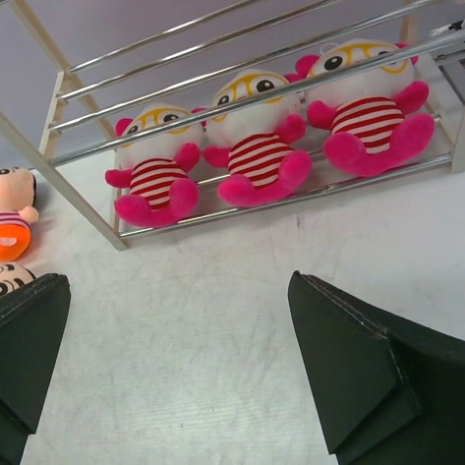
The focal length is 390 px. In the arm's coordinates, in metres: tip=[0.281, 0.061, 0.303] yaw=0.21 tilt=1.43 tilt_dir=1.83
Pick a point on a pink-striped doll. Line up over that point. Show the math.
Pink-striped doll: pixel (155, 164)
Going straight down, the gripper lands at: (291, 394)
Offset right in the image ≈ -0.120 m
Offset up in the image ≈ 0.277 m
Image right, in the arm's axes = (cos(yaw), sin(yaw)) = (cos(0.21), sin(0.21)) = (0.978, 0.208)
Image up, in the arm's axes = (-sin(yaw), cos(yaw)) = (-0.208, 0.978)
Move = offset right × image right + offset up × image up = -0.120 × (0.978, 0.208) + 0.277 × (-0.208, 0.978) = (-0.175, 0.246) m
New position = tip + move = (0.281, 0.061) + (-0.175, 0.246) = (0.106, 0.307) m
Distance to move = √((-0.175)² + 0.246²) = 0.302 m
Lined up before the move (within 0.02 m)? 0.302 ≥ 0.02, so no
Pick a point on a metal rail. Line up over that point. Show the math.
Metal rail: pixel (441, 41)
Going straight down, the gripper lands at: (291, 394)
Offset right in the image ≈ 0.186 m
Offset up in the image ≈ 0.236 m
Image right, in the arm's axes = (cos(yaw), sin(yaw)) = (cos(0.21), sin(0.21)) = (0.978, 0.208)
Image up, in the arm's axes = (-sin(yaw), cos(yaw)) = (-0.208, 0.978)
Move = offset right × image right + offset up × image up = 0.186 × (0.978, 0.208) + 0.236 × (-0.208, 0.978) = (0.133, 0.269) m
New position = tip + move = (0.281, 0.061) + (0.133, 0.269) = (0.414, 0.330) m
Distance to move = √(0.133² + 0.269²) = 0.300 m
Lined up before the move (within 0.02 m)? 0.300 ≥ 0.02, so no
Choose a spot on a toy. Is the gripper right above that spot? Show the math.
Toy: pixel (363, 106)
Going straight down, the gripper lands at: (291, 394)
Offset right in the image ≈ 0.136 m
Offset up in the image ≈ 0.282 m
Image right, in the arm's axes = (cos(yaw), sin(yaw)) = (cos(0.21), sin(0.21)) = (0.978, 0.208)
Image up, in the arm's axes = (-sin(yaw), cos(yaw)) = (-0.208, 0.978)
Move = offset right × image right + offset up × image up = 0.136 × (0.978, 0.208) + 0.282 × (-0.208, 0.978) = (0.074, 0.304) m
New position = tip + move = (0.281, 0.061) + (0.074, 0.304) = (0.355, 0.365) m
Distance to move = √(0.074² + 0.304²) = 0.313 m
Lined up (within 0.02 m)? 0.313 ≥ 0.02, so no
